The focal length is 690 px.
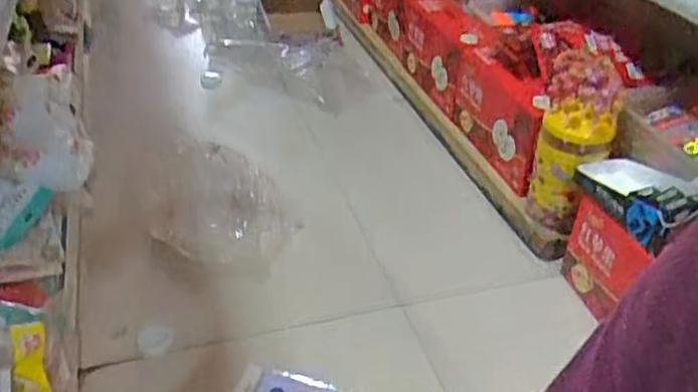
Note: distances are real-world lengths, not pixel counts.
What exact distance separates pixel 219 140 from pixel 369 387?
4.705 feet

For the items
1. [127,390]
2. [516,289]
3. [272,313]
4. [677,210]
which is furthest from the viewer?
[272,313]

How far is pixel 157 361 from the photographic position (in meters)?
1.172

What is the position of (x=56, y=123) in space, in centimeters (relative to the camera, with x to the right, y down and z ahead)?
(-48.7, -12.2, 114.5)

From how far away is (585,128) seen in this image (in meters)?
1.229

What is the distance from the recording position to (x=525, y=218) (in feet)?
4.446

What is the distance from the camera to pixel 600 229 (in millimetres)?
1245

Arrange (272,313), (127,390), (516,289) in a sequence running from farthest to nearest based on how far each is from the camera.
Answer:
(272,313) > (516,289) > (127,390)

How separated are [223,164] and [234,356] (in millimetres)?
412

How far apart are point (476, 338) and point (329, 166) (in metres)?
0.758

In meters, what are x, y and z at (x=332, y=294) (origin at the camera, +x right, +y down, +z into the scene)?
(-0.039, 0.230, 1.608)

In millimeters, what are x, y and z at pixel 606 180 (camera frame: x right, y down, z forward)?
(444, -27, 1182)

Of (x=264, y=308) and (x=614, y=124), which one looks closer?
(x=614, y=124)

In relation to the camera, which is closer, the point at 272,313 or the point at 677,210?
the point at 677,210

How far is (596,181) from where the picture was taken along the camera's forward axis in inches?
46.76

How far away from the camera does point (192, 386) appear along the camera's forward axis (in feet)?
3.925

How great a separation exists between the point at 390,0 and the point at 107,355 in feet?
4.431

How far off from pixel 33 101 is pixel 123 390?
502mm

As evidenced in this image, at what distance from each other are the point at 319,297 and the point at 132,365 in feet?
1.691

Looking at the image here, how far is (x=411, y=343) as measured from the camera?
133.5 centimetres

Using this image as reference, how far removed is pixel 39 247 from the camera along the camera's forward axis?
1033 millimetres

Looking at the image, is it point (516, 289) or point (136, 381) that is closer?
point (136, 381)

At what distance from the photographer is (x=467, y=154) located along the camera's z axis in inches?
62.56
